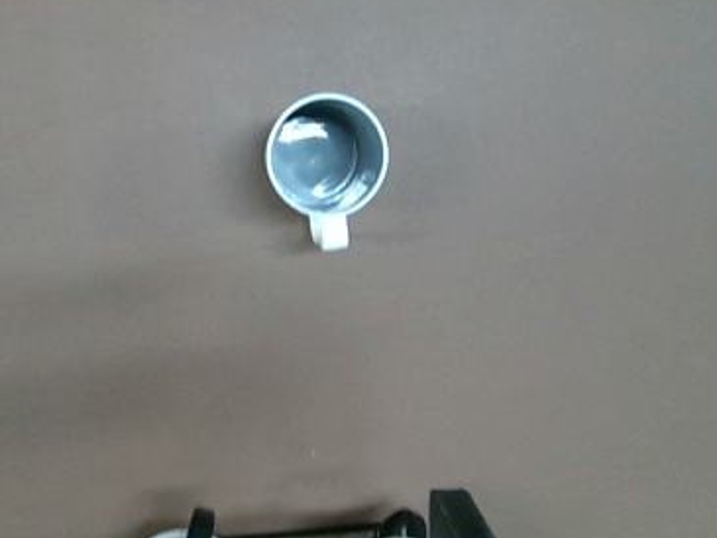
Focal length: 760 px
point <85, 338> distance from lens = 59.1 centimetres
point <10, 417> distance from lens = 59.0 centimetres
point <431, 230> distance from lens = 62.6 centimetres
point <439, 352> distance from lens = 64.0 centimetres
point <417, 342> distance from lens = 63.6 centimetres
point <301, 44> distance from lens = 58.8 centimetres
